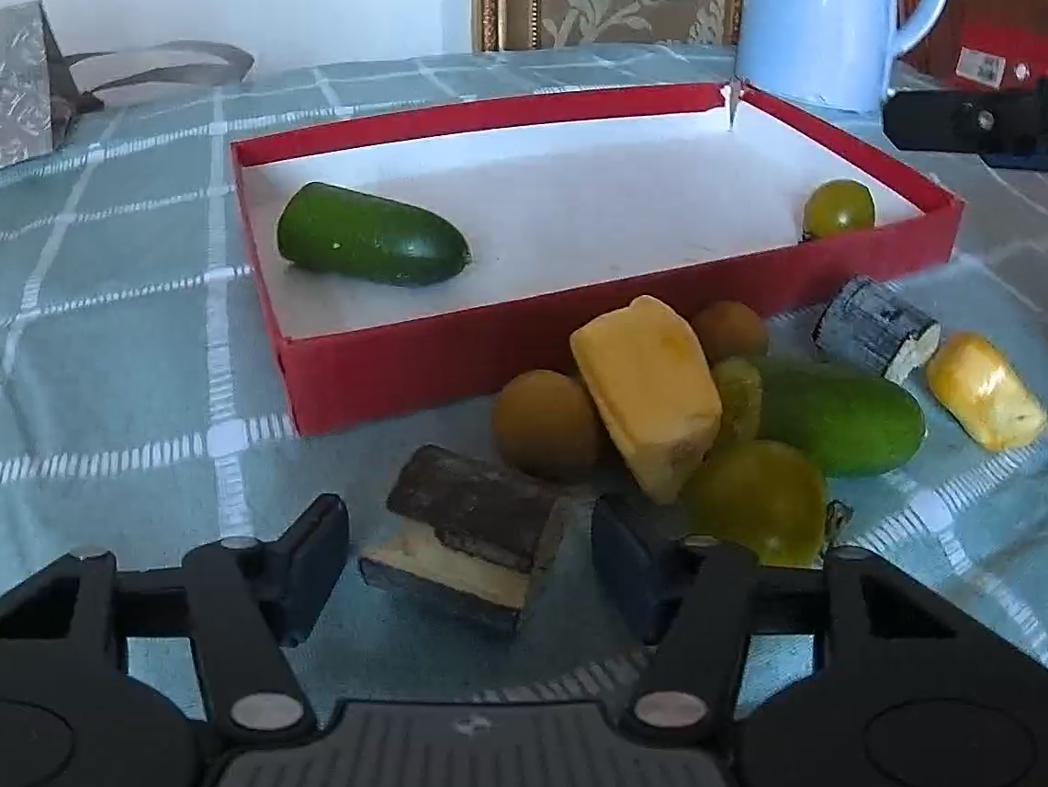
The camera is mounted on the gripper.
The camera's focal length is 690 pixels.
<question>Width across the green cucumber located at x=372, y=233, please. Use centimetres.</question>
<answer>3 cm</answer>
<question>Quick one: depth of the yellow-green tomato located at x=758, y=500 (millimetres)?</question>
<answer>140 mm</answer>
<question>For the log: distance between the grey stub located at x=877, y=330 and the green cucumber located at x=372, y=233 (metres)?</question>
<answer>0.18 m</answer>
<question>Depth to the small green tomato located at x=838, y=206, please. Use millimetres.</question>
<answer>270 mm</answer>
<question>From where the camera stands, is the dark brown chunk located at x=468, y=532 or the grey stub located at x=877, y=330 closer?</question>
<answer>the dark brown chunk</answer>
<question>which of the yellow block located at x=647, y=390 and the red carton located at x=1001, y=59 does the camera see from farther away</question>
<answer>the red carton</answer>
